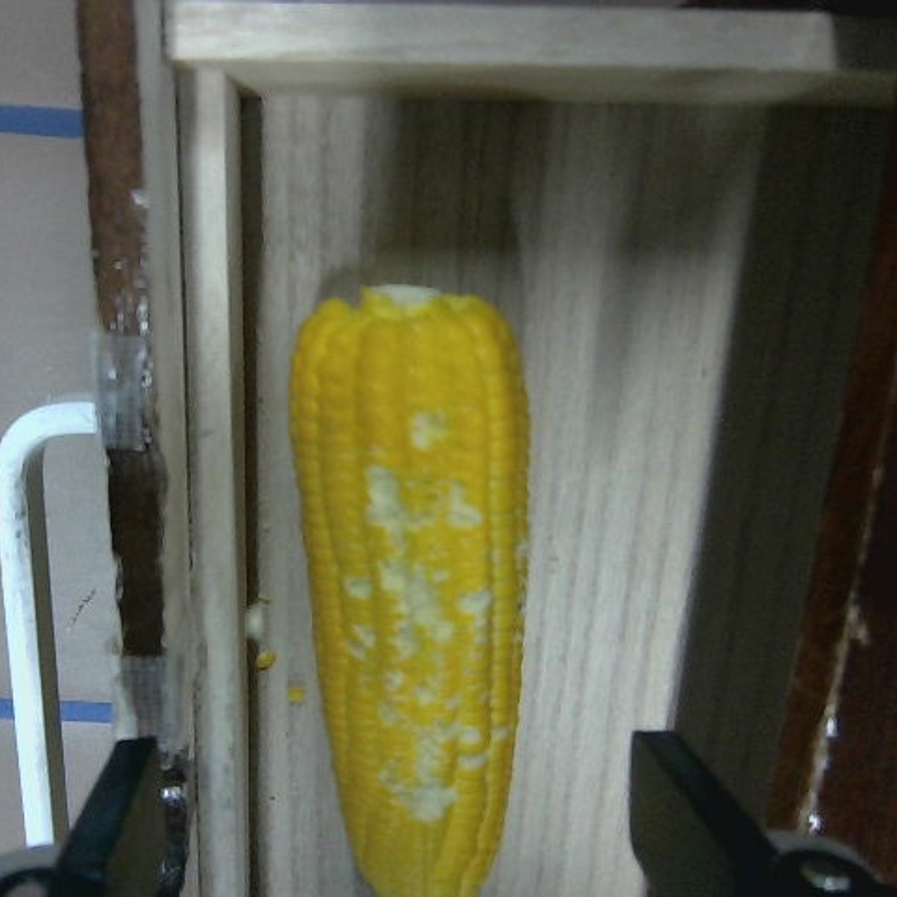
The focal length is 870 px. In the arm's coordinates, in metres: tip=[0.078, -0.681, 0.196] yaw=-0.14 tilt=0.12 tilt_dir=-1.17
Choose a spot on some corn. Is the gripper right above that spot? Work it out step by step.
Corn: at (406, 400)
Spot straight below the gripper: (366, 664)
Gap right in the image ≈ 0.007 m
Gap up in the image ≈ 0.063 m
Image right, in the arm's axes = (cos(yaw), sin(yaw)) = (cos(-0.14), sin(-0.14)) = (0.990, -0.140)
Image up, in the arm's axes = (-sin(yaw), cos(yaw)) = (0.140, 0.990)
Move = gap right × image right + gap up × image up = 0.007 × (0.990, -0.140) + 0.063 × (0.140, 0.990) = (0.016, 0.061) m
Goal = tip + move = (0.078, -0.681) + (0.016, 0.061) = (0.094, -0.620) m
Distance to move = √(0.016² + 0.061²) = 0.063 m
Lined up (within 0.02 m)? 0.063 ≥ 0.02, so no
